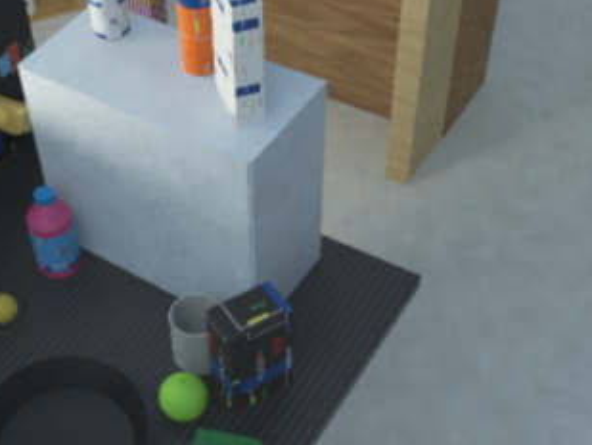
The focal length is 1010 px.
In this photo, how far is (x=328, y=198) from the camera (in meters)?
2.671

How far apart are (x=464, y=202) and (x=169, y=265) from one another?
134.4 centimetres

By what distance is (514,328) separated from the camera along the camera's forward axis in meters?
2.391

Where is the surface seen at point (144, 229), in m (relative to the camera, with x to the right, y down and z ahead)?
(-0.217, 0.010, 1.443)

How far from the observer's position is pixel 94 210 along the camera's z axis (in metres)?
1.485

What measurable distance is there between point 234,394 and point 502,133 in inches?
66.64

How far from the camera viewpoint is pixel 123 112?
1.289 meters

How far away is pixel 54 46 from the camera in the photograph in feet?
4.538

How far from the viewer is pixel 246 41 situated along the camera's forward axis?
3.853 feet

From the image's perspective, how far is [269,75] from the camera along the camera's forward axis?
4.384 feet

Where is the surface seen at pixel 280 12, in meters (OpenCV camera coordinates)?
(-0.045, -0.579, 2.819)

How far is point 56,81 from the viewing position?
1330 mm
